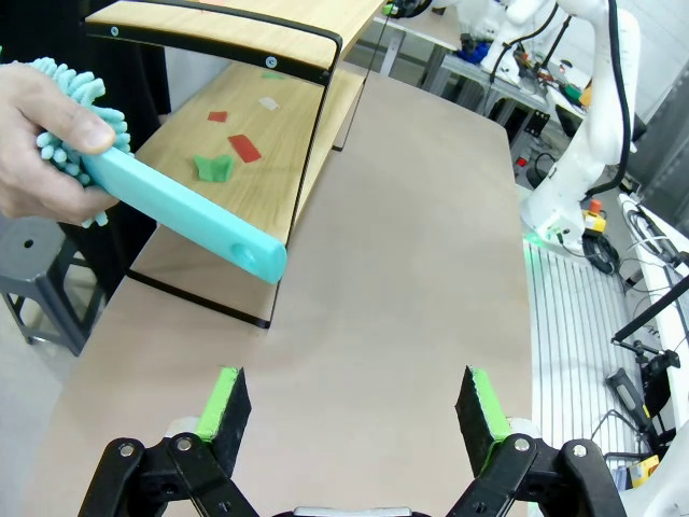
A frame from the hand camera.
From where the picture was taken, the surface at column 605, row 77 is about 65 centimeters away.
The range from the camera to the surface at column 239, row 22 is 22 centimeters.
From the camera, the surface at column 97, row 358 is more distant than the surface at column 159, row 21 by 18 centimeters.
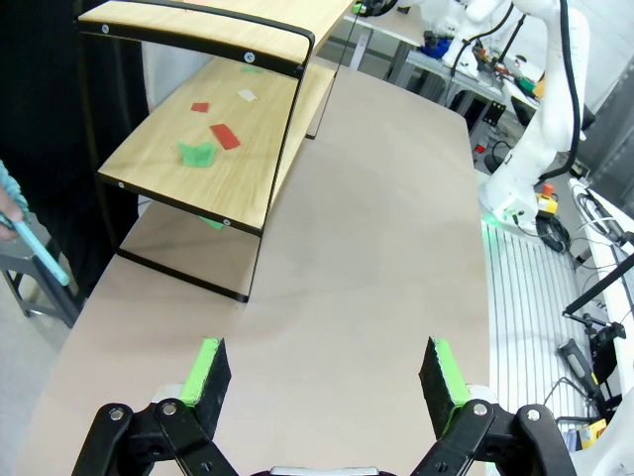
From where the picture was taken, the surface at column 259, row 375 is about 42 centimeters away.
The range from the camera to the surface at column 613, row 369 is 70 centimeters.
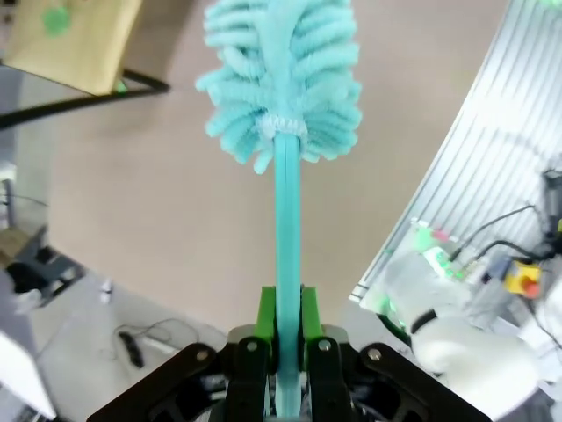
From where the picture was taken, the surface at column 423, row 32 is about 36 centimeters away.
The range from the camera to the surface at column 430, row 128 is 42 centimeters.
